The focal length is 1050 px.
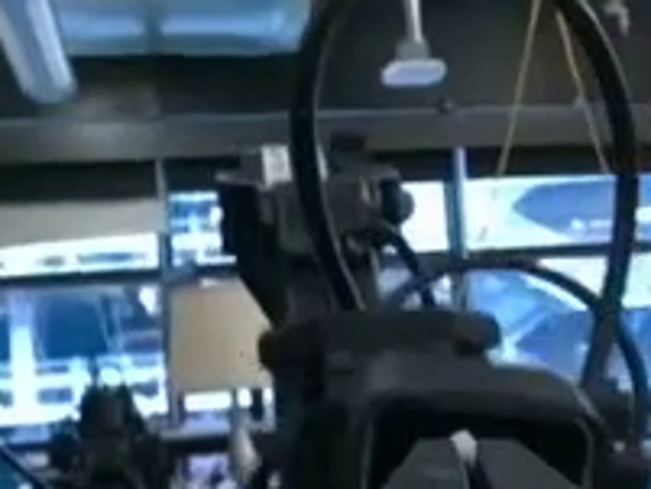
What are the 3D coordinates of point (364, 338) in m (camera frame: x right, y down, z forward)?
(0.010, 0.023, 0.260)

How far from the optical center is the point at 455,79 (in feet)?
15.769

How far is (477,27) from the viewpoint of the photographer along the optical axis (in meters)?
4.890

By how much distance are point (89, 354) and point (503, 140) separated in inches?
81.03

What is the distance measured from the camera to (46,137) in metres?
4.695

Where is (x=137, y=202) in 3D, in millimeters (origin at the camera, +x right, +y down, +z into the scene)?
(-818, -179, 4732)

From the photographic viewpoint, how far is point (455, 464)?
97mm

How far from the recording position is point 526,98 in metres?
4.853

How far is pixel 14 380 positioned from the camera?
4478 millimetres

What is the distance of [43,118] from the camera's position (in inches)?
185.38

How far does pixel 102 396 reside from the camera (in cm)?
172.6

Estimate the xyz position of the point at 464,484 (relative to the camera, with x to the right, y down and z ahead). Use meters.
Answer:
(0.012, 0.021, 0.092)

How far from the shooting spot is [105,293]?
15.141 feet

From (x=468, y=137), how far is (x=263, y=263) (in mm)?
4432
